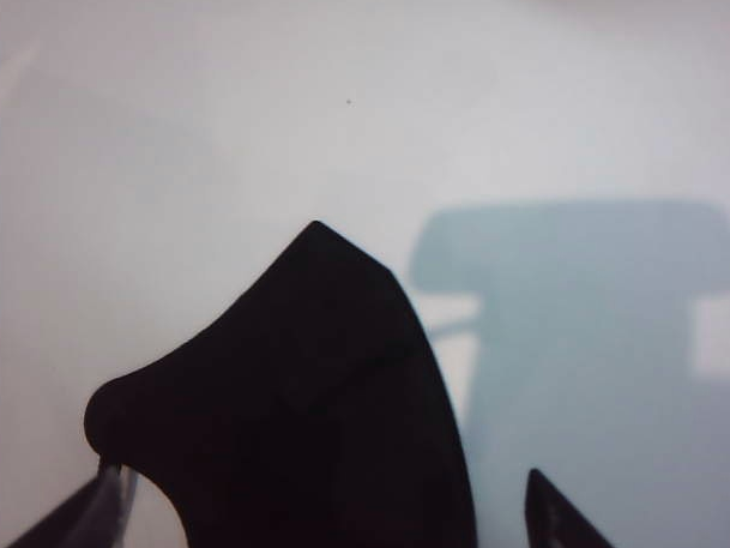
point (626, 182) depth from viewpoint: 0.148 meters
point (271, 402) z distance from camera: 0.165 meters
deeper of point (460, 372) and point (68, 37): Point (68, 37)
